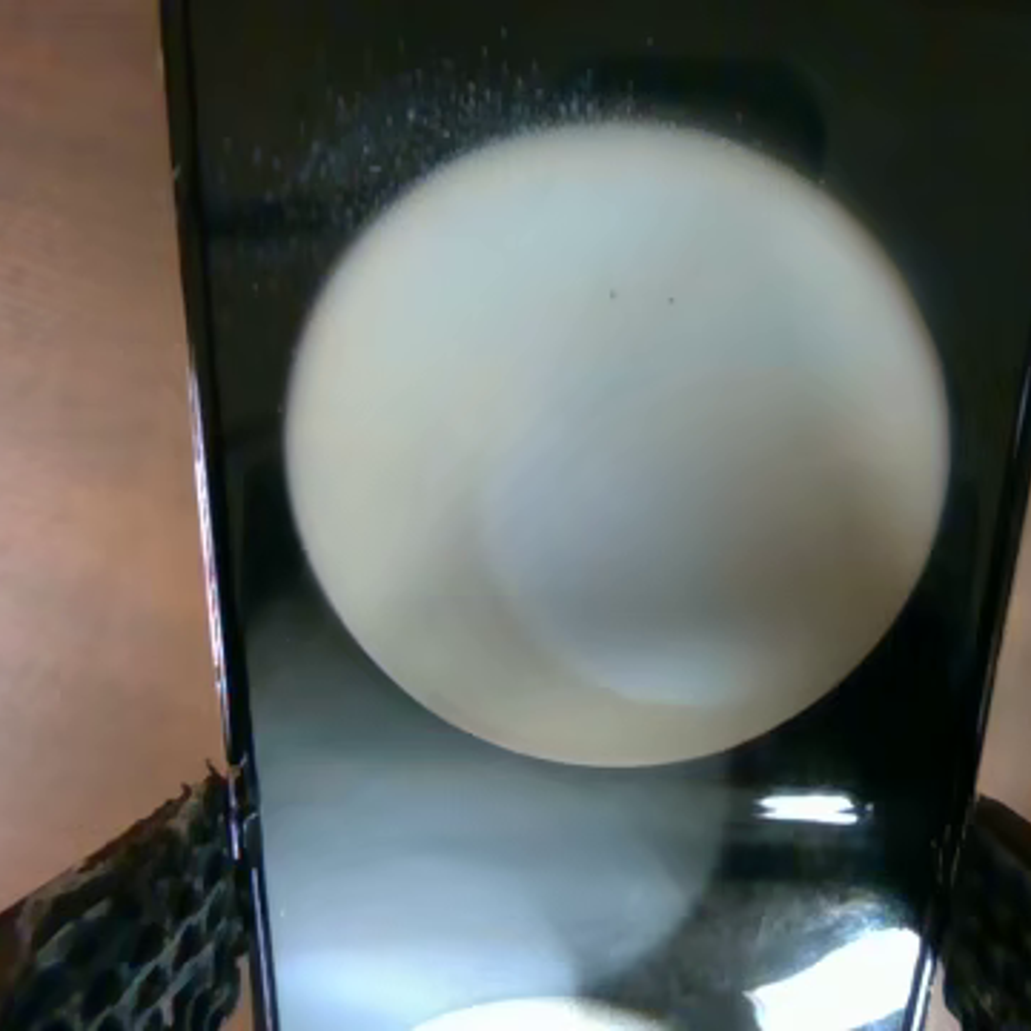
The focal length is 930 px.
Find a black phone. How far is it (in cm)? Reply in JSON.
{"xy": [505, 886], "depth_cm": 9.6}
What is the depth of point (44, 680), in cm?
22.5
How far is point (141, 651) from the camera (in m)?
0.223
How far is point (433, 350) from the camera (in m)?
0.083
